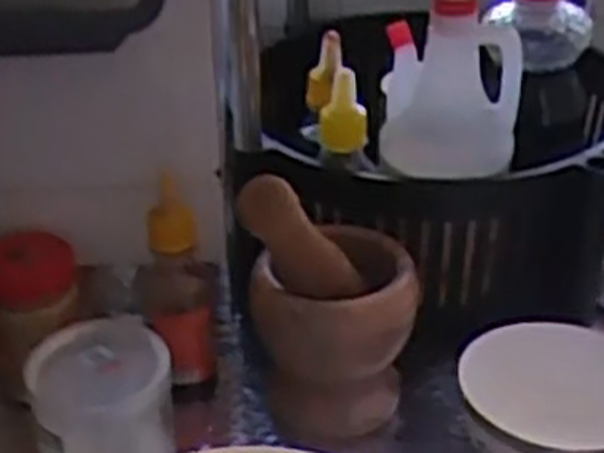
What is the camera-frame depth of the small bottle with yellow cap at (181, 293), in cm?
72.1
